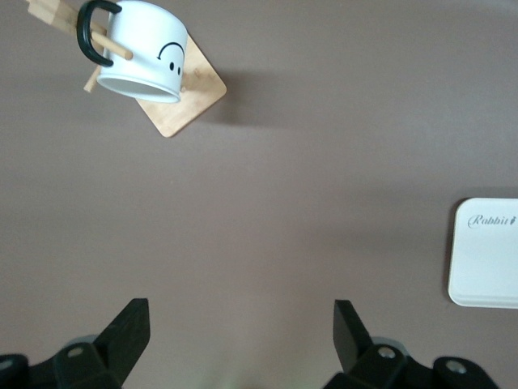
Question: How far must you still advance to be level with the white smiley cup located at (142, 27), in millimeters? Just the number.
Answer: 188

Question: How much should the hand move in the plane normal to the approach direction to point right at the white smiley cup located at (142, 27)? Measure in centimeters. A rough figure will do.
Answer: 12 left and 23 up

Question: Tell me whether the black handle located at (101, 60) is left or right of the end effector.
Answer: left

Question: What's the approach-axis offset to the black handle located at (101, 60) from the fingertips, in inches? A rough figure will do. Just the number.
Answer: 7

